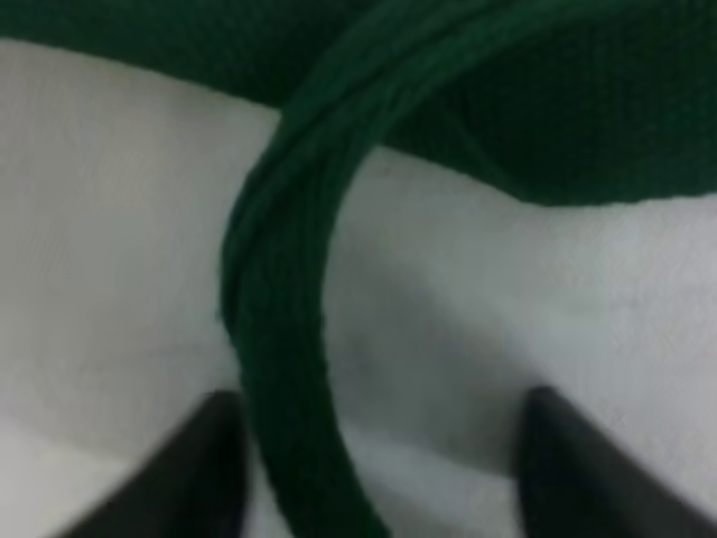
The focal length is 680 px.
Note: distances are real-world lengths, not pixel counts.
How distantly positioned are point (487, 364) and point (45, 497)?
9.0cm

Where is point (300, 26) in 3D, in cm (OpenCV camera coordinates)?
(-1.0, -3.8, 10.5)

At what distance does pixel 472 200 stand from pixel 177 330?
5.9 centimetres

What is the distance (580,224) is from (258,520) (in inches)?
3.21

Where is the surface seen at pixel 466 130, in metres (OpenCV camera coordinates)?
(0.016, -0.023, 0.108)

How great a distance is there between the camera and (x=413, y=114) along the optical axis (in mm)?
108

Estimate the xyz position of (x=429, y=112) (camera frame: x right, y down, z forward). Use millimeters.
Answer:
(10, -25, 107)

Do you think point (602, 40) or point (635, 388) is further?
point (635, 388)

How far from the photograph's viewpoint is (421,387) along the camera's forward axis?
4.96 inches

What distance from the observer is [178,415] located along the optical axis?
0.13m

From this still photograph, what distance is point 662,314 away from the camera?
12.3 centimetres

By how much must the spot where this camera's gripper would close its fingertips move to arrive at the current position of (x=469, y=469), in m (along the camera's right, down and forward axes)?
(0.017, 0.007, 0.006)

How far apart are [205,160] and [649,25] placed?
7.3 cm

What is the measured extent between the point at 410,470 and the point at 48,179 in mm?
84

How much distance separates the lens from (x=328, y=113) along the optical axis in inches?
4.18

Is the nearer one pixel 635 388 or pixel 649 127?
pixel 649 127

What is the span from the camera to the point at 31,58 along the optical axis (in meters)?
0.11

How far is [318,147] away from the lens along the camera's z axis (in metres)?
0.11

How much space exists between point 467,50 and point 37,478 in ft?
0.37

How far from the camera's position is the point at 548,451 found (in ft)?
0.37

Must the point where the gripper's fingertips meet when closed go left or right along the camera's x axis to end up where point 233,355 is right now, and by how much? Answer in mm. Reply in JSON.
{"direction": "left", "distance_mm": 28}

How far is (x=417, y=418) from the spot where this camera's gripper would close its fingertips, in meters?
0.008

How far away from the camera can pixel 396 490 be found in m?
0.13

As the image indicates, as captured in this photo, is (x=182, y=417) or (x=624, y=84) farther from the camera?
(x=182, y=417)
